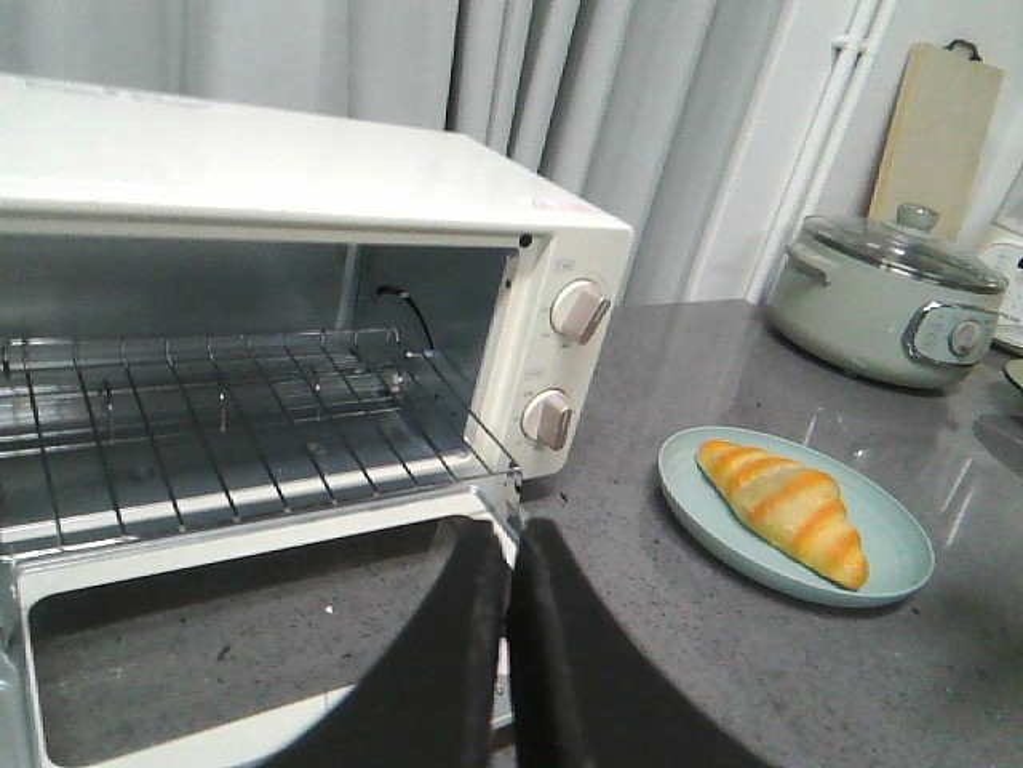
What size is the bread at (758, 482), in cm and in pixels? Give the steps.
Real size ≈ 14.0 cm
Endpoints: (701, 445), (862, 549)
Apparent size = √((862 - 701)² + (549 - 445)²) = 192 px
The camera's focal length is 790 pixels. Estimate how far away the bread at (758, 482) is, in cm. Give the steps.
Depth = focal length · real size / apparent size = 790 · 14.0 / 192 = 57.6 cm
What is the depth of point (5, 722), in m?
0.284
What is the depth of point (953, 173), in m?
1.048
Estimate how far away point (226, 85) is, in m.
0.581
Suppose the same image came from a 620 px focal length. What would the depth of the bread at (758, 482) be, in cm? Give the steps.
Depth = focal length · real size / apparent size = 620 · 14.0 / 192 = 45.2 cm
